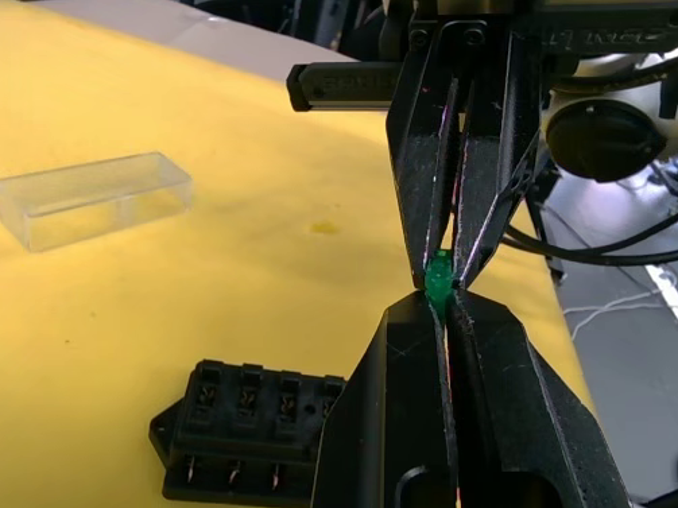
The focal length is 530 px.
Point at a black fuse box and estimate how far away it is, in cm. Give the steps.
Position in the image: (236, 442)
Edge pixels: (236, 503), (251, 365)
Size in the image = sqrt((251 - 236)**2 + (503 - 365)**2) = 139 px
Actual size ~ 4.9 cm
Distance from the camera = focal length * actual size / size in the image = 530 * 4.9 / 139 = 18.7 cm
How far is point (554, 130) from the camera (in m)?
0.288
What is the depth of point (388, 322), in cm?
7.7
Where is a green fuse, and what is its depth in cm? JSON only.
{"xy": [437, 276], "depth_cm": 9.6}
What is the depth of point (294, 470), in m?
0.191
